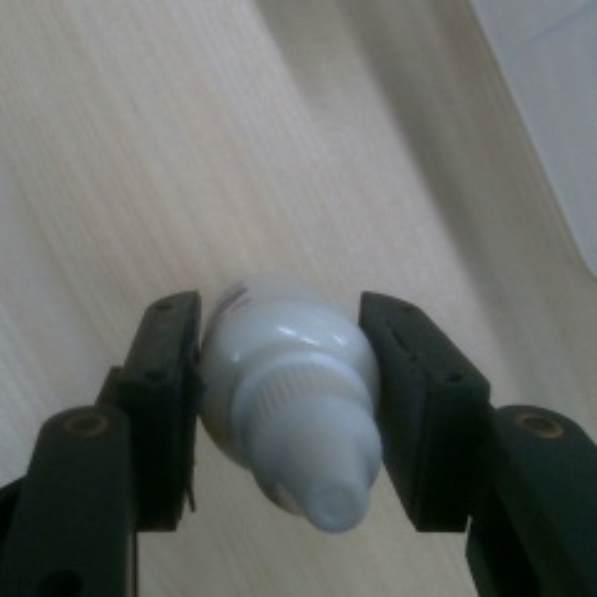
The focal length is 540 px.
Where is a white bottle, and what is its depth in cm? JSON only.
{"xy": [289, 366], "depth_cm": 7.9}
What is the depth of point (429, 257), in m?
0.168
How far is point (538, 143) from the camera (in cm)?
16.5
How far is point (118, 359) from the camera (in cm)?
16.7
